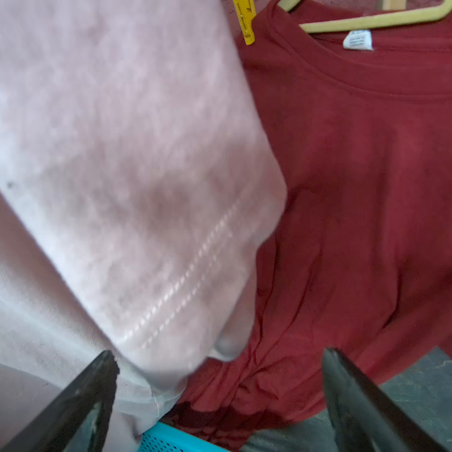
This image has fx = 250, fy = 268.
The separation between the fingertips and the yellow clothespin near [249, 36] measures 0.34 m.
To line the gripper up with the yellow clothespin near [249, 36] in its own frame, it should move 0.04 m to the right and 0.14 m up.
